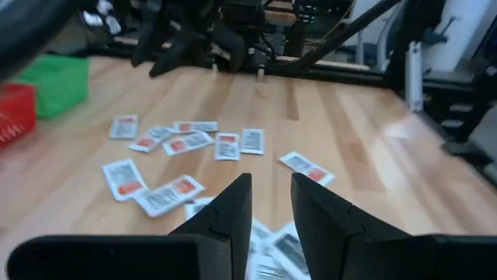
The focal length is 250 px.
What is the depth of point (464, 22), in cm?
305.8
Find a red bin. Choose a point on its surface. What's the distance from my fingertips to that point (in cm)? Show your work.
Where the fingertips would meet: pixel (273, 186), depth ≈ 11.0 cm
Red bin: pixel (18, 105), depth ≈ 29.3 cm
Ahead = object depth - fingertip depth = 29.3 - 11.0 = 18.3 cm
Right of the fingertips ≈ -28.3 cm
Down from the fingertips ≈ -6.3 cm
Distance = √(ahead² + right² + down²) = √(18.3² + (-28.3)² + (-6.3)²) = 34.3 cm
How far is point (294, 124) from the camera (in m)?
0.402
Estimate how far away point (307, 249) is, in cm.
8.6
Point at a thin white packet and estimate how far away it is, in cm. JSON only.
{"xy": [121, 173], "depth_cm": 27.5}
